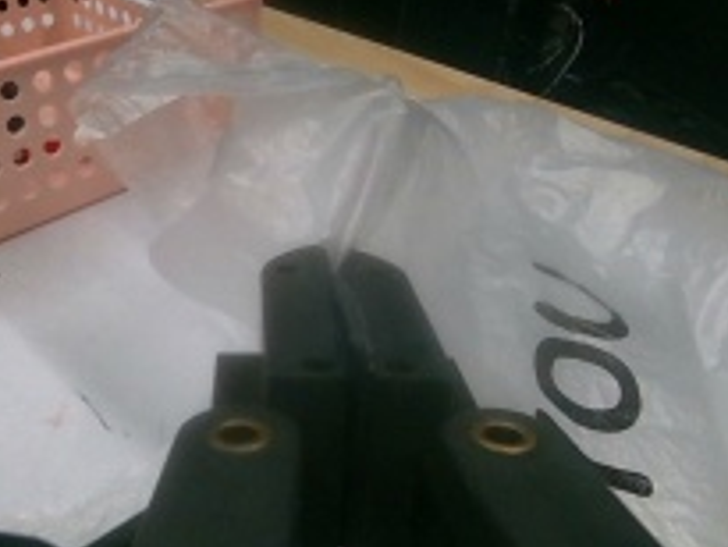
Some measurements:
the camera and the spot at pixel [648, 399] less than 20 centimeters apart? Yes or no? no
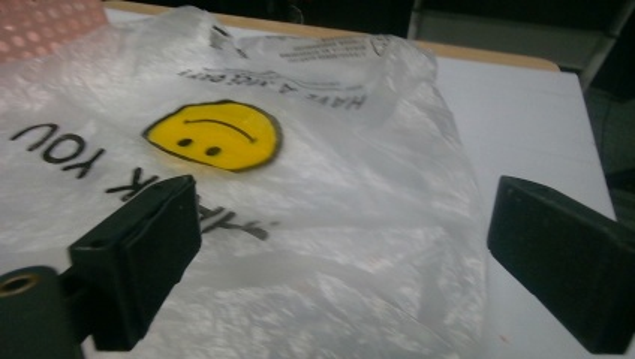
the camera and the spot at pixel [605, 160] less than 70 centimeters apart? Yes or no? no
